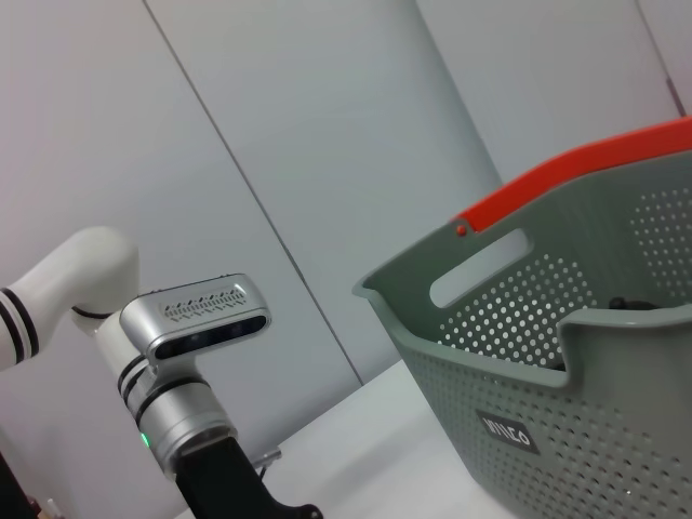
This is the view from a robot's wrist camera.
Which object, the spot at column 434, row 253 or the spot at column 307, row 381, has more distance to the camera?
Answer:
spot at column 307, row 381
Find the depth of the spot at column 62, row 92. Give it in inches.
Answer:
31.0
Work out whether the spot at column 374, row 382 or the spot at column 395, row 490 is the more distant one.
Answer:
spot at column 374, row 382
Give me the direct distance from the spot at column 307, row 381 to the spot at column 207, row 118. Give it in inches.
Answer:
14.6
